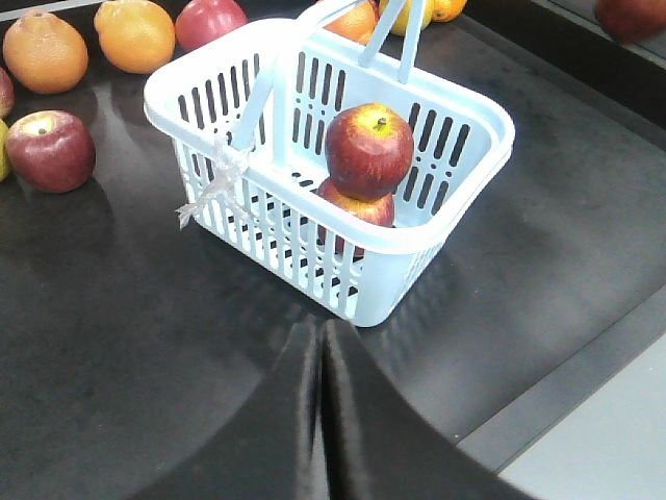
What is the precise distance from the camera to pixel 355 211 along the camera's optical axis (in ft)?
1.440

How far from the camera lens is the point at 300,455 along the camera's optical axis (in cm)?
6.6

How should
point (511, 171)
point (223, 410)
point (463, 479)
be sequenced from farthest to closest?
1. point (511, 171)
2. point (223, 410)
3. point (463, 479)

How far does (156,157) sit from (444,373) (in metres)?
0.379

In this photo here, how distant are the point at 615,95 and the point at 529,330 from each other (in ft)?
1.449

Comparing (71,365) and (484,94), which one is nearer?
(71,365)

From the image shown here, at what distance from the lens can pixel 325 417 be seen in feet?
0.350

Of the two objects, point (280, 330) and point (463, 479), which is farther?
point (280, 330)

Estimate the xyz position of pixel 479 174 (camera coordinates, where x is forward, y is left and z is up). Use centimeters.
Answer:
(36.4, -12.0, 4.2)

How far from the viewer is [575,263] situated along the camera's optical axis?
1.655 feet

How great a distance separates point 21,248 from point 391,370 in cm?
35.3

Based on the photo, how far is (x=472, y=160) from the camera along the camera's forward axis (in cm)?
43.5

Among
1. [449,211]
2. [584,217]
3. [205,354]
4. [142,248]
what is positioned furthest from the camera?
[584,217]

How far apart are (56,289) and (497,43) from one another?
0.717m

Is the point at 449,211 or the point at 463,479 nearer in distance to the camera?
the point at 463,479

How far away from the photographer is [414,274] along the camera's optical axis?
0.429 metres

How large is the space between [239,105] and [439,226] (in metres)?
0.263

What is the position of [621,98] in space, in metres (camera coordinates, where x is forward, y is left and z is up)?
(0.698, -0.427, 0.185)

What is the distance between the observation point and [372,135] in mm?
396

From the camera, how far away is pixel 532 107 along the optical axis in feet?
2.256

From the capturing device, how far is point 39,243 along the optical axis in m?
0.485

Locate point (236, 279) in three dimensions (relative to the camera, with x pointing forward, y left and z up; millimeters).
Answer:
(468, 68, -43)

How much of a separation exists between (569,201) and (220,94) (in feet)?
1.288
